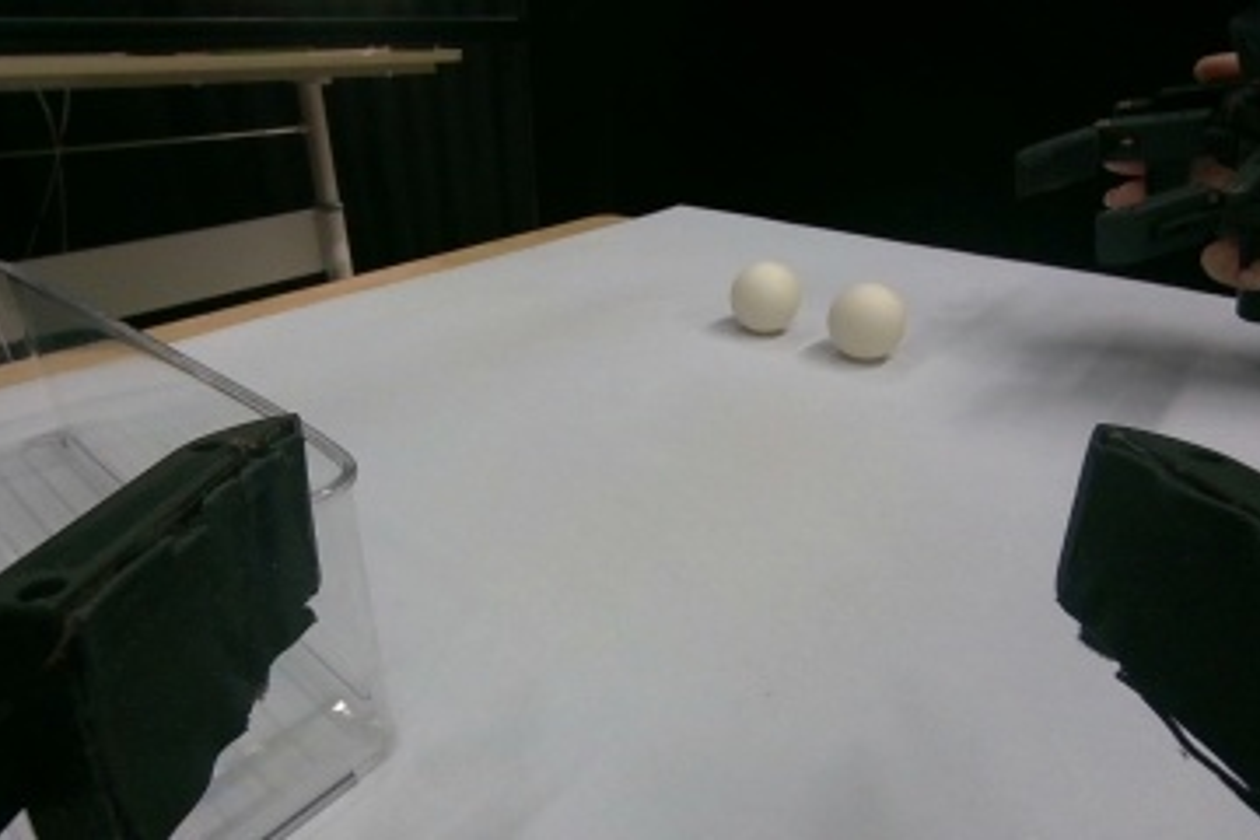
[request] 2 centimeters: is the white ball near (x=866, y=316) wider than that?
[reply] Yes
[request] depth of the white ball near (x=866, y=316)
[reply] Roughly 0.387 meters.
